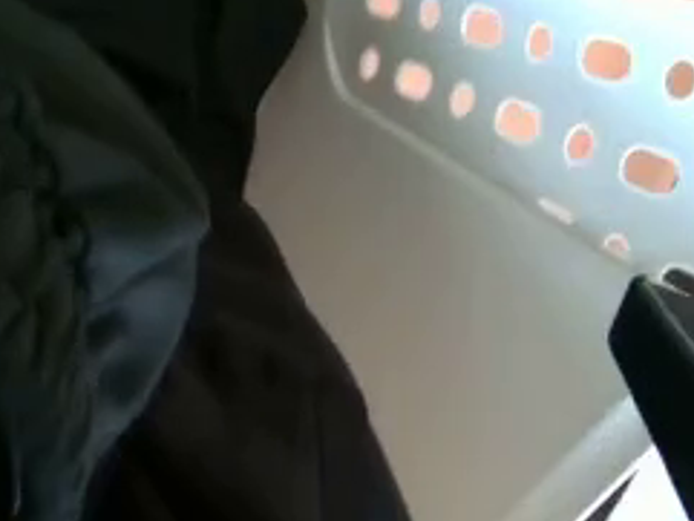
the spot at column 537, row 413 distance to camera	35.1 cm.
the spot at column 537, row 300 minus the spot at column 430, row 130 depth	-6.5 cm.
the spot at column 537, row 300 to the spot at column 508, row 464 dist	6.9 cm.
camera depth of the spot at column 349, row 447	29.8 cm.
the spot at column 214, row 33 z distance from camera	44.0 cm.
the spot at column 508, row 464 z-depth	34.2 cm.
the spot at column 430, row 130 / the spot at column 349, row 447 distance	19.0 cm.
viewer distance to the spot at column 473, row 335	37.8 cm.
